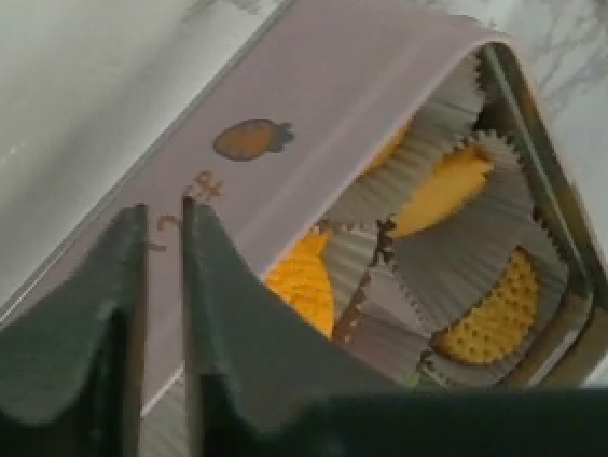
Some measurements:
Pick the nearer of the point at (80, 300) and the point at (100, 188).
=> The point at (80, 300).
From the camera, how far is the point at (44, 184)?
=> 20.8 cm.
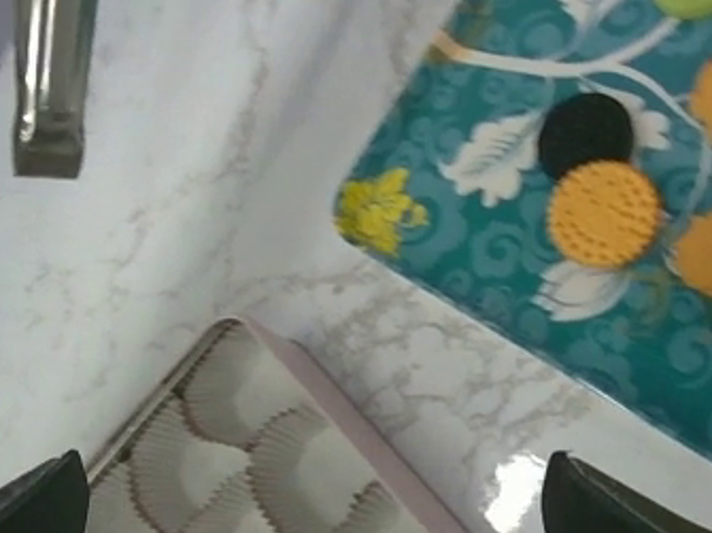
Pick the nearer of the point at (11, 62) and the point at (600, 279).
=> The point at (600, 279).
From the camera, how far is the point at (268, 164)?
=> 50.9 cm.
